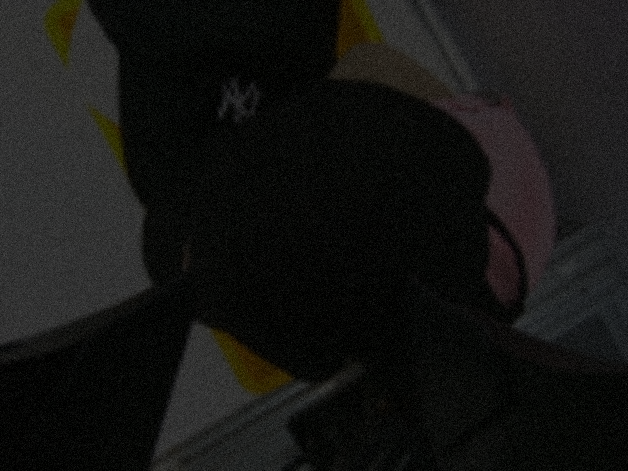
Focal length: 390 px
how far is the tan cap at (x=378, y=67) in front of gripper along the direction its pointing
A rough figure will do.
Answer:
Looks like 19 cm.
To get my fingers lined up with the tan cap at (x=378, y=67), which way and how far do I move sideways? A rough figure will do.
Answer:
5 cm to the right or so.
